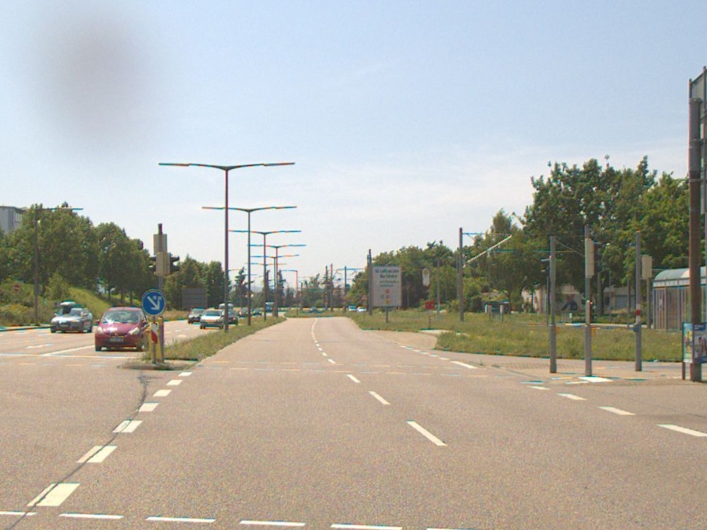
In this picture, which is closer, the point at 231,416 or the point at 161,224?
the point at 231,416

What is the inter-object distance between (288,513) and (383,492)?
1282mm

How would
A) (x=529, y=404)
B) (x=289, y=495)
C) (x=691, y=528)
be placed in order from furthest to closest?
(x=529, y=404)
(x=289, y=495)
(x=691, y=528)

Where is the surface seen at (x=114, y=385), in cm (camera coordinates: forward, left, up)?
(2305, 478, -230)

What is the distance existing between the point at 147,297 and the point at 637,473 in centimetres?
2039

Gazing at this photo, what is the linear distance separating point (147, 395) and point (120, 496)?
11.2 m

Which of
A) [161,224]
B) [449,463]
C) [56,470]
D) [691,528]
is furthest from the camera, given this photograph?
[161,224]

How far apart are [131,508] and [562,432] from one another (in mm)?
7691

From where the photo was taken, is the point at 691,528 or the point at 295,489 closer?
the point at 691,528

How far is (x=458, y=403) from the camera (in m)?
20.0

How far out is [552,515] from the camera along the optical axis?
8914mm

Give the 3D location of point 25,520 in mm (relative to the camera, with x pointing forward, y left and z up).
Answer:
(8368, 2394, -1776)

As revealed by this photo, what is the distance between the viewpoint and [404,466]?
11.5m

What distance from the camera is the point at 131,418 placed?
53.7 ft

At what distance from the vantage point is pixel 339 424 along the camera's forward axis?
15856mm

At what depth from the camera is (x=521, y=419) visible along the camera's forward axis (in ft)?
55.9

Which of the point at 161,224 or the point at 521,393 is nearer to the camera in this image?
the point at 521,393

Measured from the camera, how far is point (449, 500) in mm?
9486

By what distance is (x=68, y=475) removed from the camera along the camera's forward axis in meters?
10.8

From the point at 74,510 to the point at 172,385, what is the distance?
14607 mm

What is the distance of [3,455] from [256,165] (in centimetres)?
5193

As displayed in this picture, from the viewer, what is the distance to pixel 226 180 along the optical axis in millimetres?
63354

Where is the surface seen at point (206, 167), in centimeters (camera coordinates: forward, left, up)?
(6339, 801, 506)
